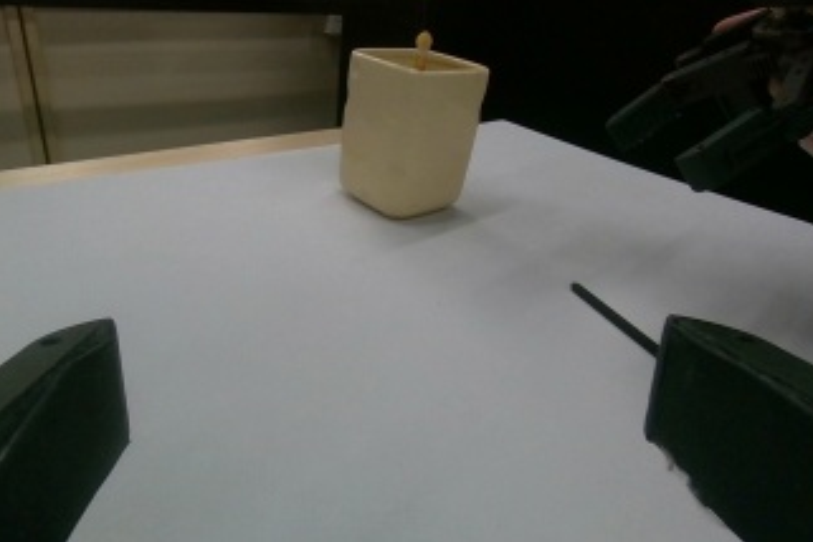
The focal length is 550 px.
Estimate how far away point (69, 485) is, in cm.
7.1
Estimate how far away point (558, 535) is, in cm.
20.1
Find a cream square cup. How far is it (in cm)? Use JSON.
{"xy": [411, 117], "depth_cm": 37.5}
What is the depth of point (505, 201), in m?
0.483
